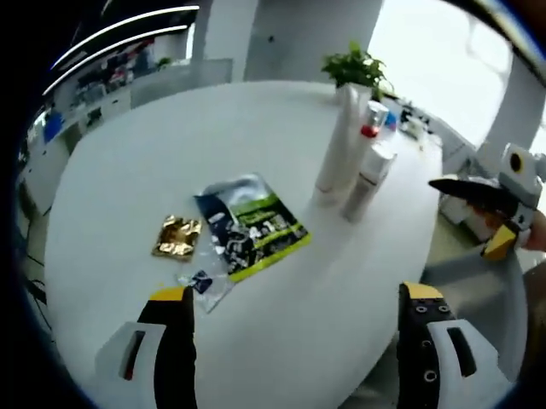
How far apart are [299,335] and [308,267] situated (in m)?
0.084

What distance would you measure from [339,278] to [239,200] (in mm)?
175

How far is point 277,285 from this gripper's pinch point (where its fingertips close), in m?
0.075

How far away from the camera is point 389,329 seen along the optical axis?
6.47 inches

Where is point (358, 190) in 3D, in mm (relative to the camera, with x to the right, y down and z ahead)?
(91, -26, 229)

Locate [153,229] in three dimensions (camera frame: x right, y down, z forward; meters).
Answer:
(-0.193, 0.028, 0.200)

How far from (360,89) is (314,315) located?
0.823 ft

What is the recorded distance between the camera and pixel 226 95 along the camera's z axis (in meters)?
0.635

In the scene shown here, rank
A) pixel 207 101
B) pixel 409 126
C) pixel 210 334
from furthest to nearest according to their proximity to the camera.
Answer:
pixel 409 126 > pixel 207 101 > pixel 210 334

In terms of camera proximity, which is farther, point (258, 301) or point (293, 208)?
point (293, 208)

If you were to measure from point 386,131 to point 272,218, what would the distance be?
2.240 feet

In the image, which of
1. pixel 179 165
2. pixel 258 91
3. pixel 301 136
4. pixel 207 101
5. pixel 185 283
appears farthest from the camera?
pixel 258 91

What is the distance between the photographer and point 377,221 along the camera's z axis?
0.280 metres

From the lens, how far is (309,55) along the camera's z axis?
169.8cm

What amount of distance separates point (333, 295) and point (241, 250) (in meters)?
0.122

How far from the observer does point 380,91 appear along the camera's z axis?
0.719m

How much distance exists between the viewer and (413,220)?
0.988ft

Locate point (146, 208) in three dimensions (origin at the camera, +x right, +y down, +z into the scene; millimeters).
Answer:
(-228, -2, 219)

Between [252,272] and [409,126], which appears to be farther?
[409,126]

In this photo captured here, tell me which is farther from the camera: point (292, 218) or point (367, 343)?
point (292, 218)

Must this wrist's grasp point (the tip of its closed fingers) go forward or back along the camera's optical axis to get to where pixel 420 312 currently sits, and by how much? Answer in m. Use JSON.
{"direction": "back", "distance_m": 0.068}

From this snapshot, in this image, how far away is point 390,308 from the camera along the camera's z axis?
0.604ft

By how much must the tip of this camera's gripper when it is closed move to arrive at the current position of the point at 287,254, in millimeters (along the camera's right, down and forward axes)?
(0, 4, 93)

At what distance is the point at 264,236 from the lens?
226 mm

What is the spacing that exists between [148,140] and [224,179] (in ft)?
0.988

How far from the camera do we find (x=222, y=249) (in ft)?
0.674

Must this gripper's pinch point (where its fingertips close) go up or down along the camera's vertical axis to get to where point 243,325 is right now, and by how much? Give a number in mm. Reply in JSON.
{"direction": "down", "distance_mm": 69}
